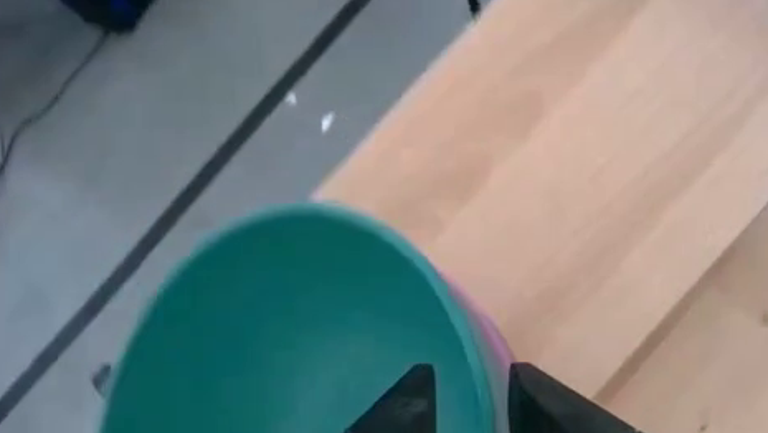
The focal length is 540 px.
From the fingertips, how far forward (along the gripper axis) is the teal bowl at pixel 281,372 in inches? Around 3.0 inches
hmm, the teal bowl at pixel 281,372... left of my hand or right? Left
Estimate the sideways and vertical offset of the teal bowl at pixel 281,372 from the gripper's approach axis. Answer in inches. 2.6 inches to the left / 1.5 inches down
